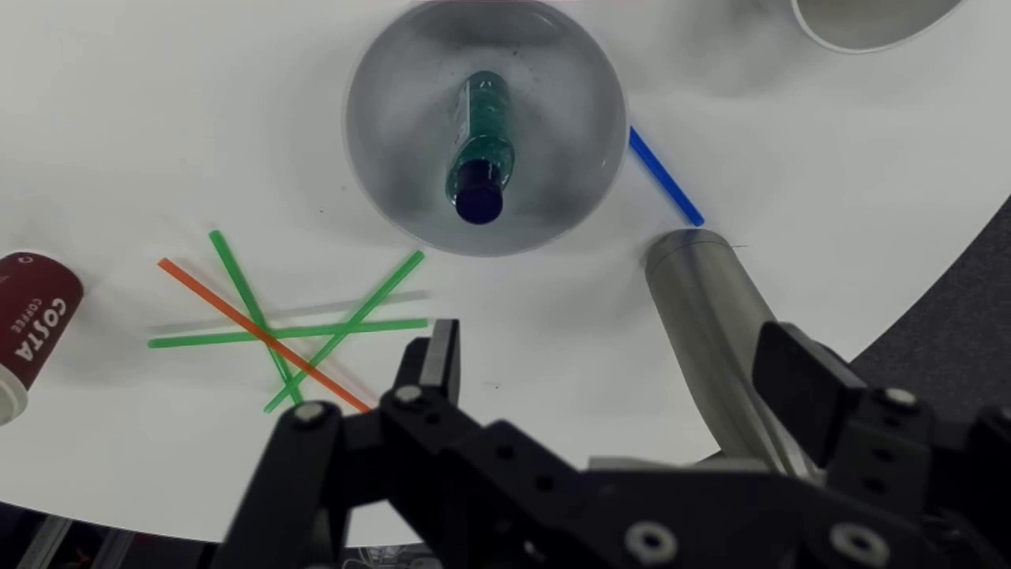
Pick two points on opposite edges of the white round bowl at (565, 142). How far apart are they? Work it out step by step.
Real size: about 15.3 cm
Edges: (343, 128), (628, 128)
Size in pixels = 628 - 343 = 285 px
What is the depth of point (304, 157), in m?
0.382
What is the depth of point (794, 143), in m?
0.390
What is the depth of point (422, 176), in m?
0.359
